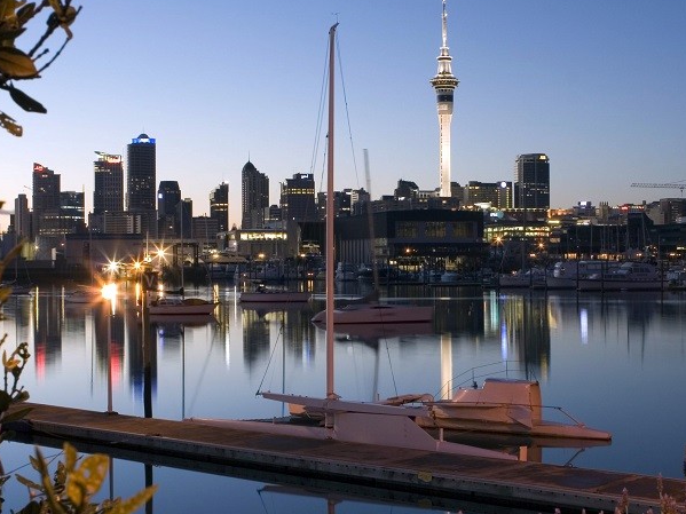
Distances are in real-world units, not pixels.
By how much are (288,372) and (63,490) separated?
45.1m

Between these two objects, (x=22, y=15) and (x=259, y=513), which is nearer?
(x=22, y=15)

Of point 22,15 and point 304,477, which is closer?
point 22,15

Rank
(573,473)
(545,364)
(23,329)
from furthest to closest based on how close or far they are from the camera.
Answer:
(23,329) → (545,364) → (573,473)

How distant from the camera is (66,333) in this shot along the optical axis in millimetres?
71249

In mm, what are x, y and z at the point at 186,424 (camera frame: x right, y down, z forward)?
(-4038, 4309, 25254)

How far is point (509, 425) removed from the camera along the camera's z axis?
26.8m

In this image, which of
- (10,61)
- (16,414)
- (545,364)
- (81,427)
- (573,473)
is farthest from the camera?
(545,364)

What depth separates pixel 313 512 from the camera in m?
20.3

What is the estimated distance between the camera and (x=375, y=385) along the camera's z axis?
40.9 metres

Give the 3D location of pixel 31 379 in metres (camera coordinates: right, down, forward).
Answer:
(-14.66, 5.77, 45.82)

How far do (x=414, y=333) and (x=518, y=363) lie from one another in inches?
746

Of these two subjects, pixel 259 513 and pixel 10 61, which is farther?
pixel 259 513

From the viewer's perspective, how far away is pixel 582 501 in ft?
58.5

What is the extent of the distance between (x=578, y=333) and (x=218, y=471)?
50456mm

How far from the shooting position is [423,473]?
19387 millimetres

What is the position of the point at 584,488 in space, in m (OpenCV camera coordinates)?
(4.38, 4.21, 18.18)

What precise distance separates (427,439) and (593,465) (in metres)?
6.00

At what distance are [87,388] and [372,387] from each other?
12226 millimetres

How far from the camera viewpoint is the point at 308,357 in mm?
55490

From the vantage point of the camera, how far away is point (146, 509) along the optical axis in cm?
2174

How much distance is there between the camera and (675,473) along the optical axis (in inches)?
982

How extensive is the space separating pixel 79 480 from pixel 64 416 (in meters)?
26.5
